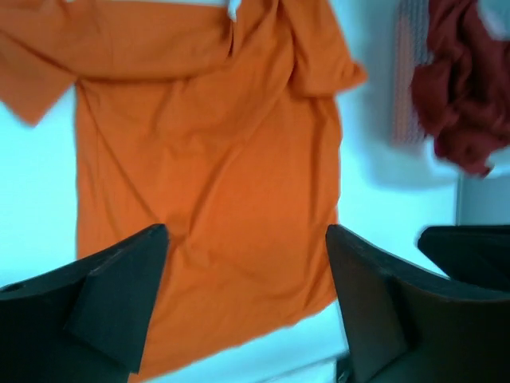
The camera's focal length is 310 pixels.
left/right distance from the fingertips to the cloth at (460, 91)
Give it in inches. -> The lateral shift required before the jaws line up with the cloth at (460, 91) is 11.3 inches to the right.
Which way is the orange shirt at (208, 124) from the fingertips, left or right, and how far (inches)? -> With respect to the gripper tips, the lateral displacement of the orange shirt at (208, 124) is 2.1 inches to the left.
How far must I push the gripper forward so the fingertips line up with the orange shirt at (208, 124) (inches)? -> In the pointing direction, the distance still to close between the jaws and the orange shirt at (208, 124) is 9.2 inches.
